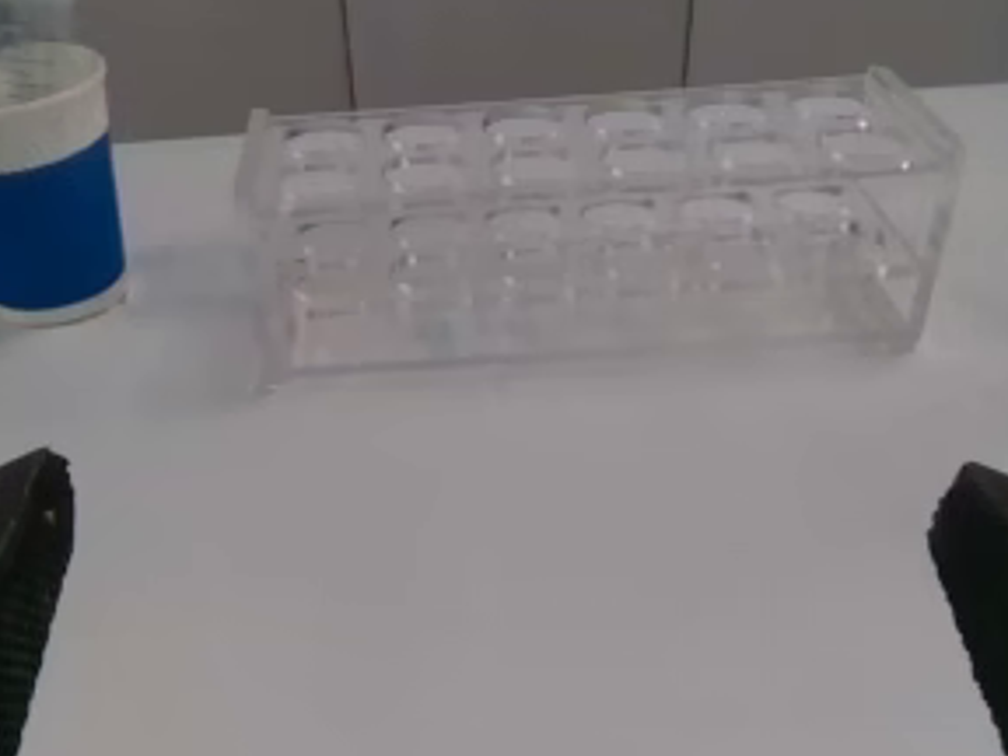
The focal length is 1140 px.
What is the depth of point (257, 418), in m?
0.40
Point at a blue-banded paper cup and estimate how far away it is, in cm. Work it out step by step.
Location: (15, 155)
Opposite edges: (7, 107), (75, 317)
Size in pixels = √((75 − 7)² + (317 − 107)²) = 221 px
True size ≈ 8.6 cm
Distance = focal length × true size ÷ size in pixels = 1140 × 8.6 ÷ 221 = 44.4 cm
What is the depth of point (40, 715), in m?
0.30
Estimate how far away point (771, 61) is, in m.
1.26
